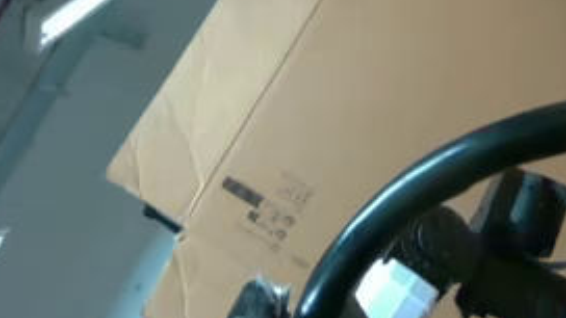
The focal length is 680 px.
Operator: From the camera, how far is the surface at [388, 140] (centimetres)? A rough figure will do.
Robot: 104 cm
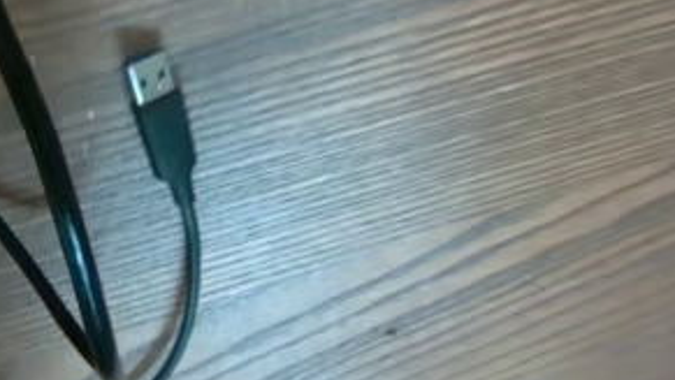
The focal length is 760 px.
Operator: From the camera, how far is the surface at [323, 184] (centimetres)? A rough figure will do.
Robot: 24 cm
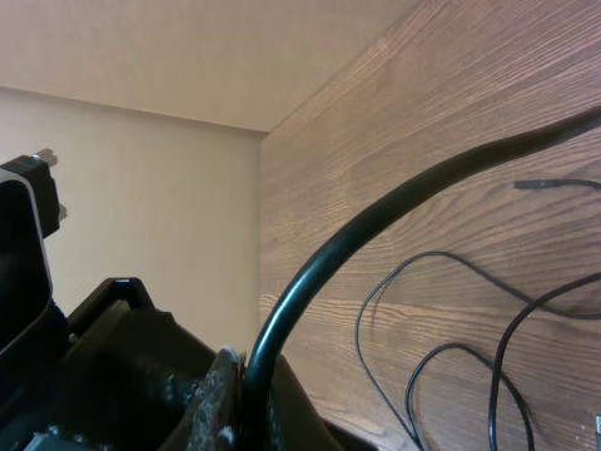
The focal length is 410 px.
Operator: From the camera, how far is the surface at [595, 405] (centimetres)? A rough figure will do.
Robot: 33 cm
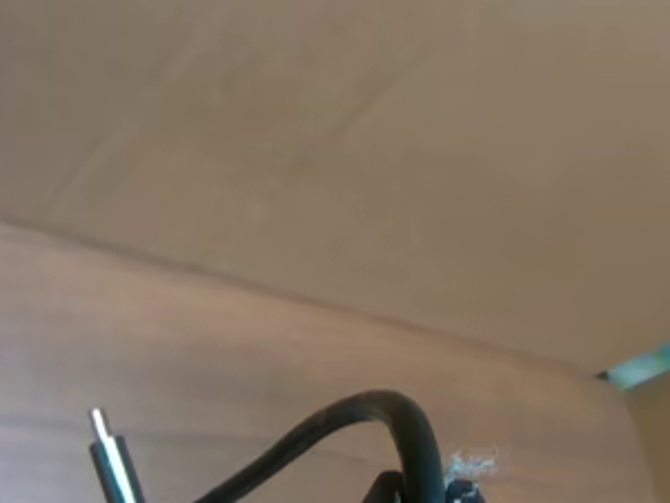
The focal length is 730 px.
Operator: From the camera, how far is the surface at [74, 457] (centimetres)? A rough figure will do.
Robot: 58 cm
